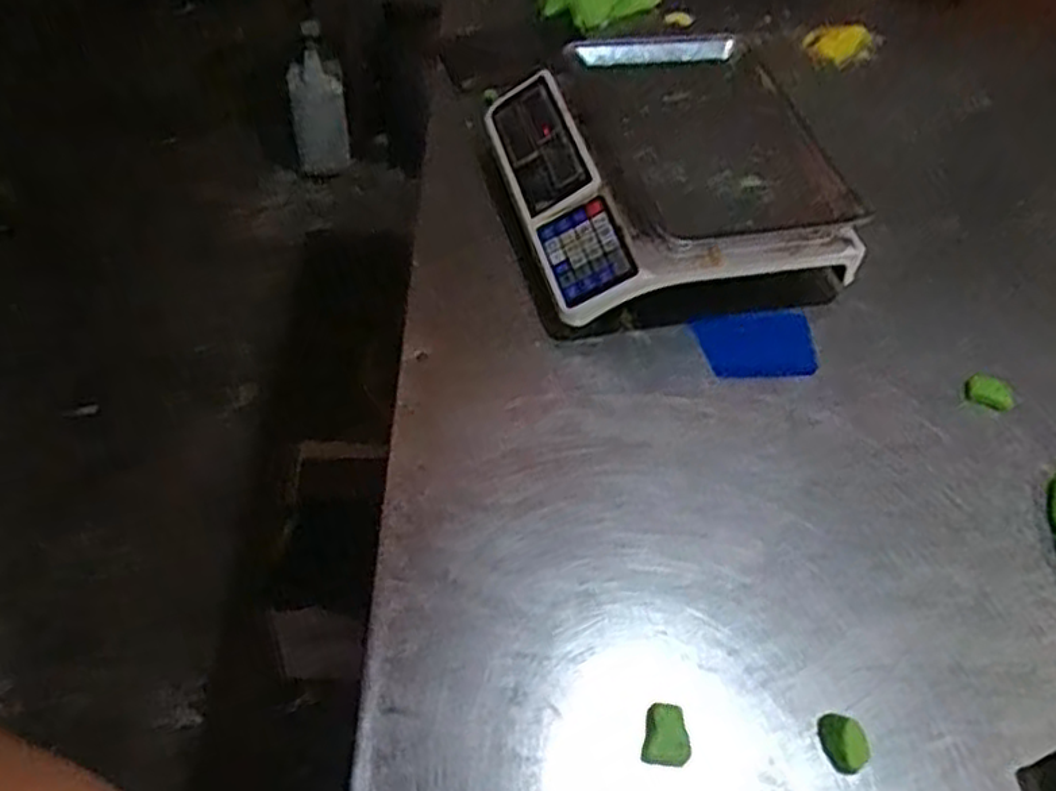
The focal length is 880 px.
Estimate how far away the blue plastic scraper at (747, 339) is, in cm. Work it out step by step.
Opposite edges: (701, 349), (813, 340)
Actual size ≈ 11.6 cm
Size in pixels = √((813 − 701)² + (349 − 340)²) = 112 px
Depth = focal length × actual size / size in pixels = 880 × 11.6 / 112 = 91.1 cm
